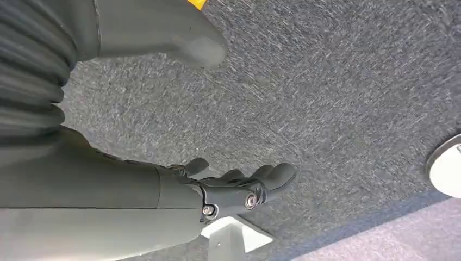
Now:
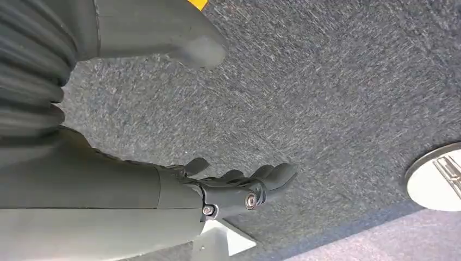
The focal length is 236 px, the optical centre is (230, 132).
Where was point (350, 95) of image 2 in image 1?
[364, 80]
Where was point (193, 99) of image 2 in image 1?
[201, 94]
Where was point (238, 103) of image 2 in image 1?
[247, 96]
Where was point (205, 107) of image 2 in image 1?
[214, 102]
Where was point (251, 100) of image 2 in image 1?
[260, 92]
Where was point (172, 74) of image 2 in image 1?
[179, 70]
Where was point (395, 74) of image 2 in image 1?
[411, 55]
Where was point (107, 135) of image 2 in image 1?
[120, 135]
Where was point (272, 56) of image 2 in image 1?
[279, 45]
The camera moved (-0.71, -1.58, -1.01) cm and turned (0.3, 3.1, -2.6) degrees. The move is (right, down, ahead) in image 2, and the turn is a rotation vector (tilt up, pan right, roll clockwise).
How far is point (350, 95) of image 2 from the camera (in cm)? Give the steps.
Match in image 1: (364, 80)
Lens distortion: small
Corrected for the turn = (364, 80) rotated by (-0.3, -3.1, 2.6) degrees = (350, 88)
Disparity in y = 88 - 95 = -7 px, too small to triangulate
Estimated depth ≈ 64.6 cm
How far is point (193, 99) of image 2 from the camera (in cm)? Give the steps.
Match in image 1: (201, 94)
Lens distortion: small
Corrected for the turn = (201, 94) rotated by (-0.3, -3.1, 2.6) degrees = (190, 93)
Disparity in y = 93 - 99 = -6 px, too small to triangulate
Estimated depth ≈ 73.0 cm
